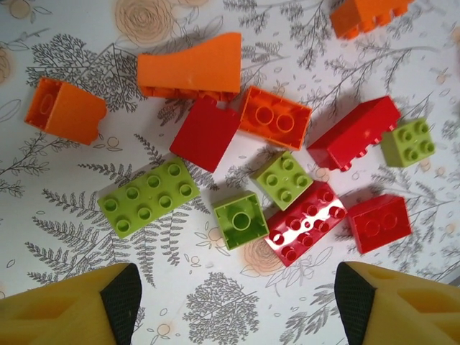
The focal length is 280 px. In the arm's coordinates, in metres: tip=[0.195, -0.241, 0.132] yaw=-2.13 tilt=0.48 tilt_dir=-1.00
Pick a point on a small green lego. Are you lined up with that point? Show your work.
Small green lego: pixel (241, 221)
Where the gripper would land: (202, 216)
Offset right in the image ≈ 0.025 m
Offset up in the image ≈ -0.003 m
Image right, in the arm's axes = (cos(yaw), sin(yaw)) = (cos(-2.13), sin(-2.13)) = (-0.531, -0.848)
Image up, in the arm's axes = (-sin(yaw), cos(yaw)) = (0.848, -0.531)
Move = offset right * image right + offset up * image up = 0.025 * (-0.531, -0.848) + (-0.003) * (0.848, -0.531) = (-0.016, -0.020) m
New position = tip + move = (0.195, -0.241) + (-0.016, -0.020) = (0.179, -0.261) m
Distance to move = sqrt((-0.016)^2 + (-0.020)^2) = 0.026 m
Lined up (within 0.02 m)? 0.026 >= 0.02, so no
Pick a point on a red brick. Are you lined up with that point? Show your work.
Red brick: pixel (305, 223)
Where the gripper would land: (202, 216)
Offset right in the image ≈ 0.074 m
Offset up in the image ≈ -0.007 m
Image right, in the arm's axes = (cos(yaw), sin(yaw)) = (cos(-2.13), sin(-2.13)) = (-0.531, -0.848)
Image up, in the arm's axes = (-sin(yaw), cos(yaw)) = (0.848, -0.531)
Move = offset right * image right + offset up * image up = 0.074 * (-0.531, -0.848) + (-0.007) * (0.848, -0.531) = (-0.045, -0.059) m
New position = tip + move = (0.195, -0.241) + (-0.045, -0.059) = (0.150, -0.300) m
Distance to move = sqrt((-0.045)^2 + (-0.059)^2) = 0.074 m
Lined up (within 0.02 m)? 0.074 >= 0.02, so no
